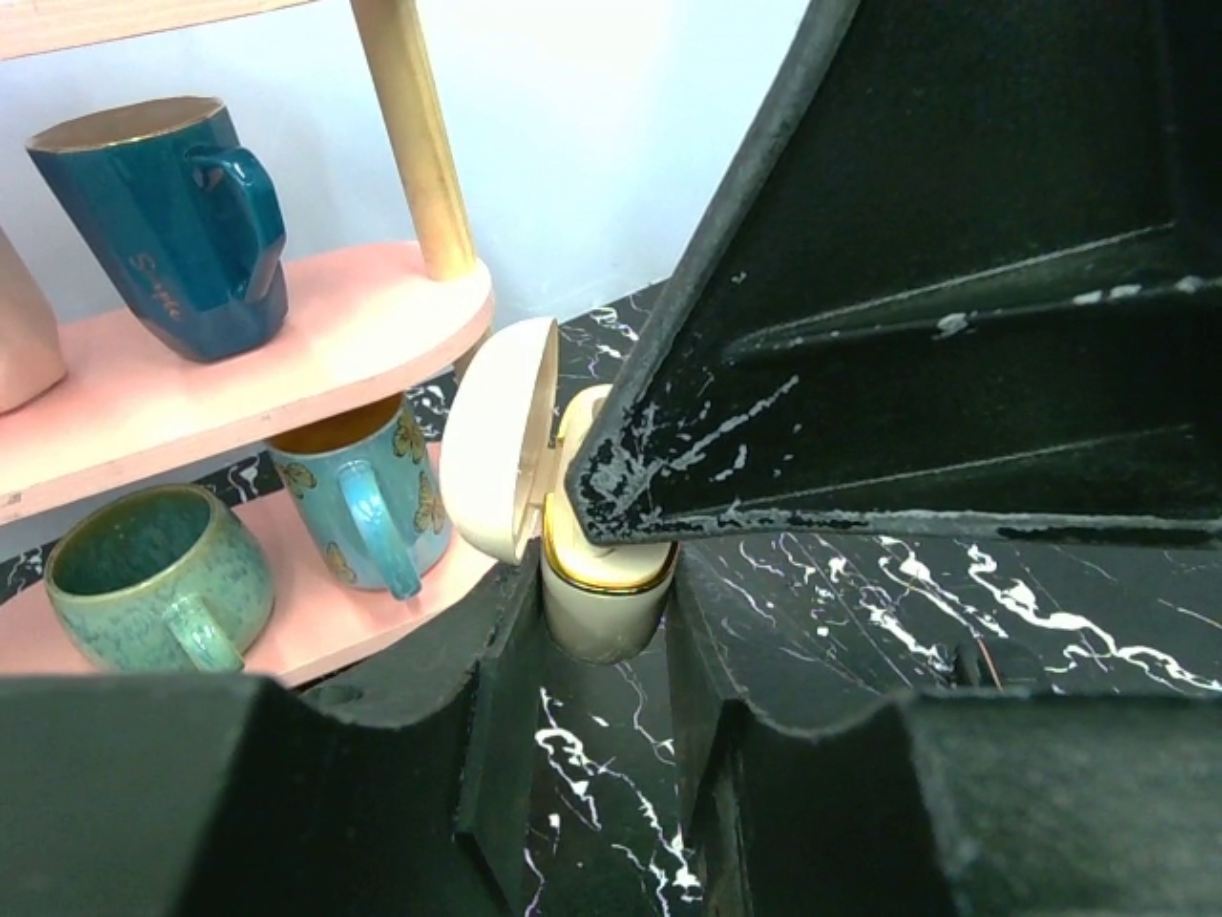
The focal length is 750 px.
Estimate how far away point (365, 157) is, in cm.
59.6
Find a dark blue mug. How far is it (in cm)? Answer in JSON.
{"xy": [172, 201], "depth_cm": 32.4}
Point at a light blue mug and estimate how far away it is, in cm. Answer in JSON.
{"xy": [358, 476], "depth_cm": 39.9}
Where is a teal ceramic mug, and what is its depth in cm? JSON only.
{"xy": [159, 581], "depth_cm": 38.1}
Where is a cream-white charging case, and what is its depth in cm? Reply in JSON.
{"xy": [503, 476], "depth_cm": 11.1}
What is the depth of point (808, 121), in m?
0.067
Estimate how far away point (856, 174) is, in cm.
6.9
